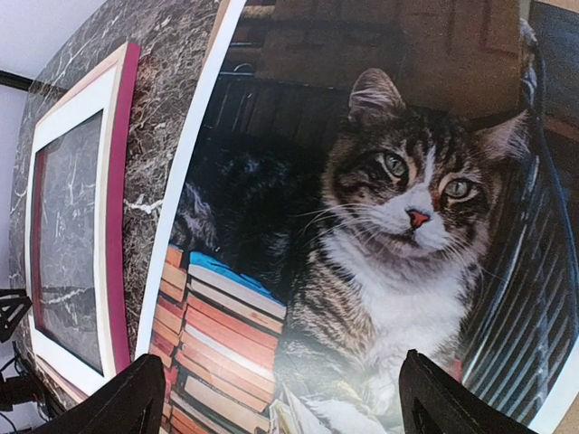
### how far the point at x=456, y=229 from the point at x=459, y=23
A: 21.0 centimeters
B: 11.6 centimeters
B

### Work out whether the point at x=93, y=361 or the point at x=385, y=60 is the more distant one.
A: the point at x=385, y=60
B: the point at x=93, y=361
B

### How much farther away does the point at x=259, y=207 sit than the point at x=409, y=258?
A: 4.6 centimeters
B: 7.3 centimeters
A

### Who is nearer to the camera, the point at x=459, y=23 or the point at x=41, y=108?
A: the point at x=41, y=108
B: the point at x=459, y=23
B

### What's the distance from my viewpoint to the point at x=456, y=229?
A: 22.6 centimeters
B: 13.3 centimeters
B

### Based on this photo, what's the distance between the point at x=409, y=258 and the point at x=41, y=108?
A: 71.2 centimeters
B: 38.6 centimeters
A

